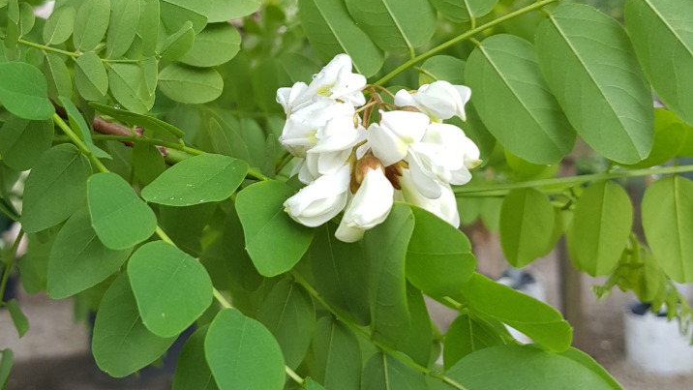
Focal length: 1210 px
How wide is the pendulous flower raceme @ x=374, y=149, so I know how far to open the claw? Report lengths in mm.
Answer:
I'd estimate 43 mm.
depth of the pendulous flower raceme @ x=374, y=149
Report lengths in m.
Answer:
The depth is 0.26 m.
